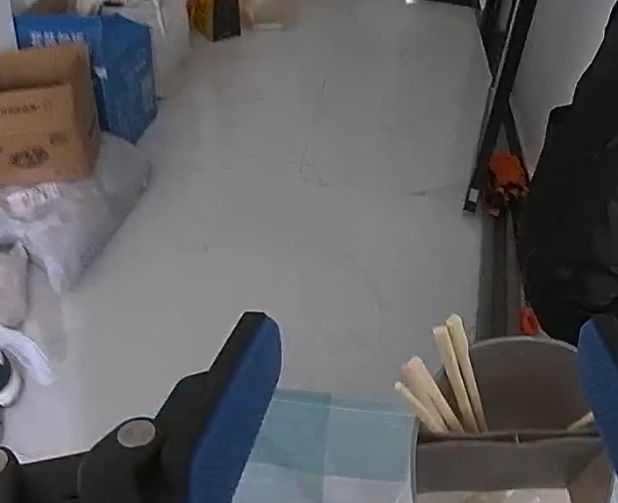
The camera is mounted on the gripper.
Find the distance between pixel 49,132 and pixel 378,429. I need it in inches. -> 34.6 inches
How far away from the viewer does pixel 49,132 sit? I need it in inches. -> 38.2 inches
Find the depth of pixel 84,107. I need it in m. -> 1.022 meters
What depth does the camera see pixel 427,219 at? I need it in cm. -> 120.6 centimeters
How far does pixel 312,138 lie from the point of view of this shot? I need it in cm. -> 141.9 centimeters
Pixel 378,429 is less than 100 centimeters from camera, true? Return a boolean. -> true
